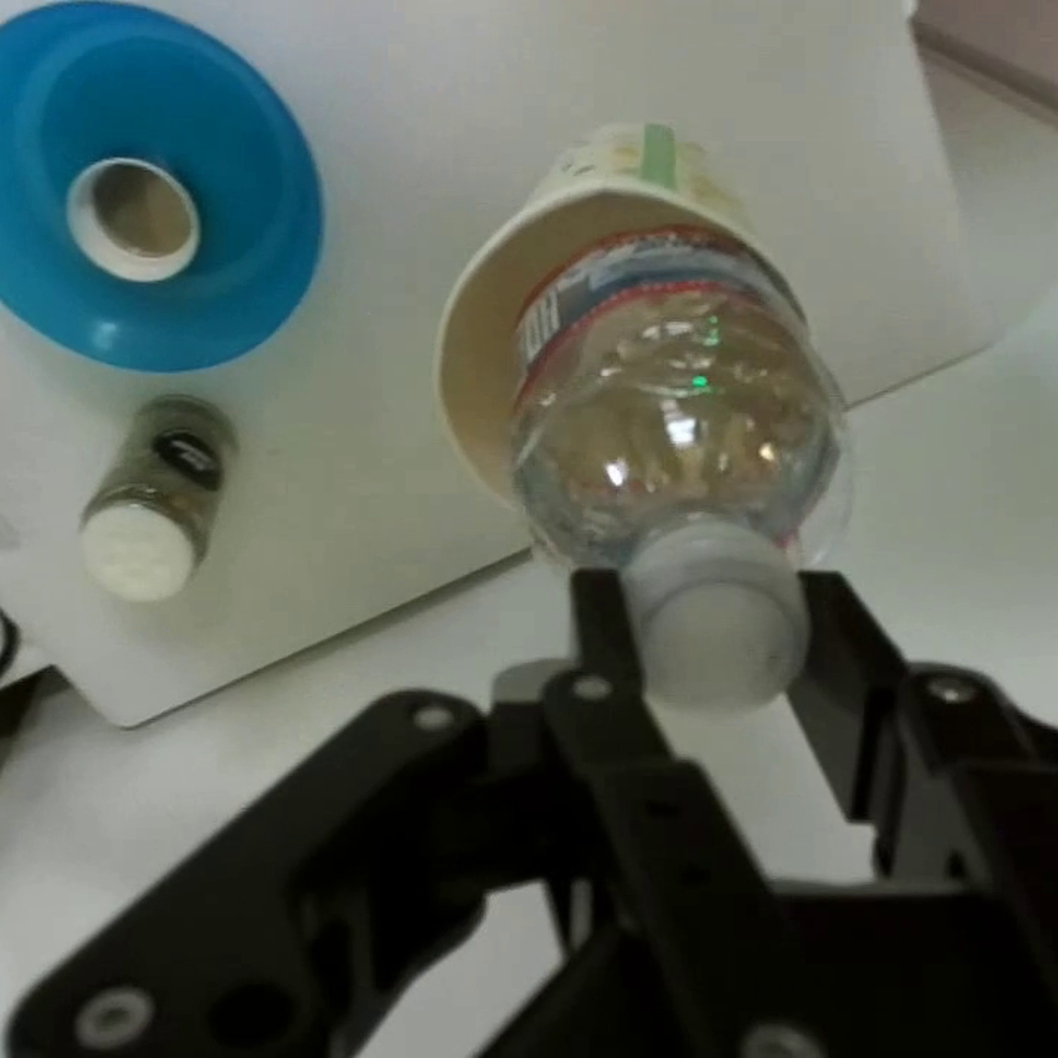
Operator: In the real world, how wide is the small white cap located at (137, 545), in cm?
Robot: 3.9 centimeters
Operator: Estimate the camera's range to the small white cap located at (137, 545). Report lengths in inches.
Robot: 14.7 inches
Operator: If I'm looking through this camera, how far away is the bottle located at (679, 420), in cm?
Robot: 18.6 centimeters
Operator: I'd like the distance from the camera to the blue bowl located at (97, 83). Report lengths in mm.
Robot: 362 millimeters
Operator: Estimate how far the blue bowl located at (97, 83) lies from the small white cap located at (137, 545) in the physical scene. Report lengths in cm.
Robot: 15.6 centimeters
